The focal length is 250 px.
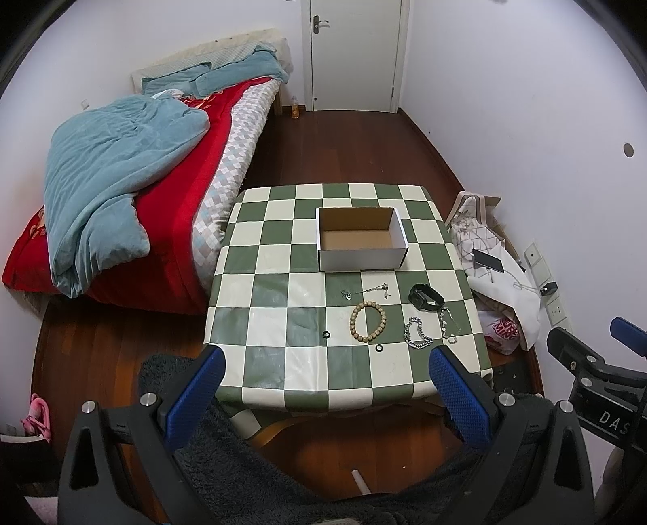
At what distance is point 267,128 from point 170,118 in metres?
1.352

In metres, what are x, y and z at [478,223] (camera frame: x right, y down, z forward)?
(0.694, -0.229, 0.952)

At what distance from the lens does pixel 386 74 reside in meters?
1.735

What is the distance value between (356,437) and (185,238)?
2.608 ft

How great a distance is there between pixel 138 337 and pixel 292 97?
2335 mm

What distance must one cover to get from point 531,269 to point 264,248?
104.0cm

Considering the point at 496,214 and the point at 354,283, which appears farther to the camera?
the point at 496,214

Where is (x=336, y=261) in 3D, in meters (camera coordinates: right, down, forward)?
(0.022, -0.025, 0.500)

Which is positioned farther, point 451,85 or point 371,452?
point 451,85

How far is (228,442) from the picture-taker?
0.967ft

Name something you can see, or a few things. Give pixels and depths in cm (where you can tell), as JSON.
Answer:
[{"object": "thin silver necklace", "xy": [448, 325]}, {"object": "silver chain bracelet", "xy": [417, 333]}, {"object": "wooden bead bracelet", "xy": [368, 322]}, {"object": "green-and-white checkered table", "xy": [283, 283], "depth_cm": 51.0}, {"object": "black wristband", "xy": [426, 297], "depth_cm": 49.0}, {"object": "closed white door", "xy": [356, 57]}]

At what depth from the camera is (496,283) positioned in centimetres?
75.3

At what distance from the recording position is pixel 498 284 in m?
0.743

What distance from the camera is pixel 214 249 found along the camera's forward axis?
588 millimetres

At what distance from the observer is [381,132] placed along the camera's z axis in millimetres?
1833

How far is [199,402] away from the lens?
0.079 meters

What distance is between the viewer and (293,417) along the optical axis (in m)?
0.451

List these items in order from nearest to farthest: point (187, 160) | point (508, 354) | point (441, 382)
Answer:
point (441, 382), point (187, 160), point (508, 354)
